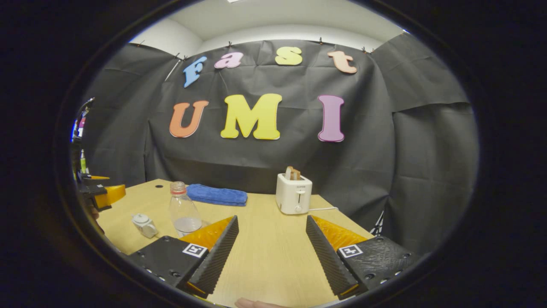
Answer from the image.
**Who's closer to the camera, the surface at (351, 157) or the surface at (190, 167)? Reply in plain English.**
Closer: the surface at (351, 157)

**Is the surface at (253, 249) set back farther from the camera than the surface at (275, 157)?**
No

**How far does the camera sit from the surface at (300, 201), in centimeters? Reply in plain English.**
51.8 cm from the camera.

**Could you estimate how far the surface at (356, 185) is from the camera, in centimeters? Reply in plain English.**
64.0 cm.

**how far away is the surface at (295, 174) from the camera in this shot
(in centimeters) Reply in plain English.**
It's roughly 60.5 cm from the lens.

